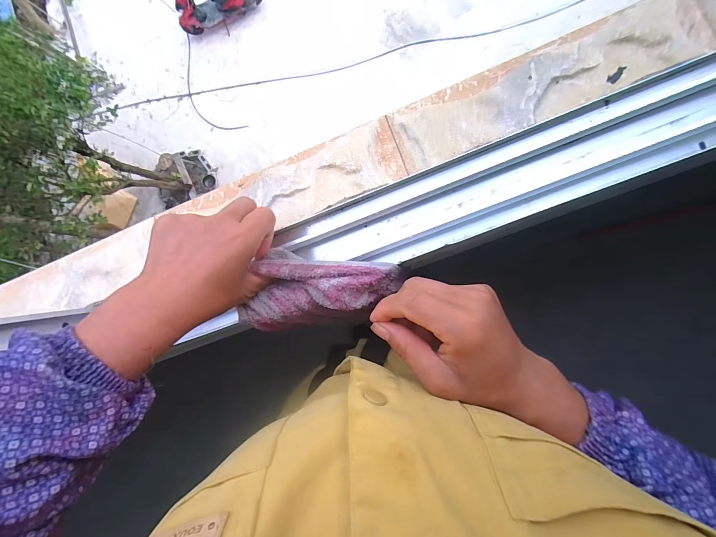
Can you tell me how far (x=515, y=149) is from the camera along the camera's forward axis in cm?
28.4

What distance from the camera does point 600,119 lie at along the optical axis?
0.269 metres

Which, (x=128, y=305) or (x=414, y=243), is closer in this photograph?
(x=128, y=305)

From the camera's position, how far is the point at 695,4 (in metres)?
0.262

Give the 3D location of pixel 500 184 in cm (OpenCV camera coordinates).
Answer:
(12.6, -7.5, 28.2)

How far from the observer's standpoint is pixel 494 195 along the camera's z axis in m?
0.279

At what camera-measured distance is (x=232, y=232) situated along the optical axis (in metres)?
0.237

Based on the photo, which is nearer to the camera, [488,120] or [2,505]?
[2,505]

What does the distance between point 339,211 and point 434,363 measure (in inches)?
6.67

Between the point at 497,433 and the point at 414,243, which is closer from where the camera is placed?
the point at 497,433

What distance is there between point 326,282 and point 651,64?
322mm

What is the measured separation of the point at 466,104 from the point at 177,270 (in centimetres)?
28.3

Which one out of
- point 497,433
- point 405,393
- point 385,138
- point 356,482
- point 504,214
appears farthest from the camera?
point 385,138

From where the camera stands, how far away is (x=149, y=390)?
23.1 centimetres

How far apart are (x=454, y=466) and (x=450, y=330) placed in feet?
0.236

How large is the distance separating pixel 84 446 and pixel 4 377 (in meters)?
0.056

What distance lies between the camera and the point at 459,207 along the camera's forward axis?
285 mm

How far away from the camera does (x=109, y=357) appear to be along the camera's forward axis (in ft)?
0.644

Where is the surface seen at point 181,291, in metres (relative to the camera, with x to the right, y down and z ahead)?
(-0.123, 0.016, 0.222)

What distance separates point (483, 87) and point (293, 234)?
226 mm

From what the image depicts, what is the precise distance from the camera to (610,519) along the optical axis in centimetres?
14.6

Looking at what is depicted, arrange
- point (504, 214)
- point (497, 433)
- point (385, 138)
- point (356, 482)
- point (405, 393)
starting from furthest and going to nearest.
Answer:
point (385, 138) → point (504, 214) → point (405, 393) → point (497, 433) → point (356, 482)

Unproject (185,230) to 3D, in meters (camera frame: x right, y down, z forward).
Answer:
(-0.128, -0.029, 0.236)
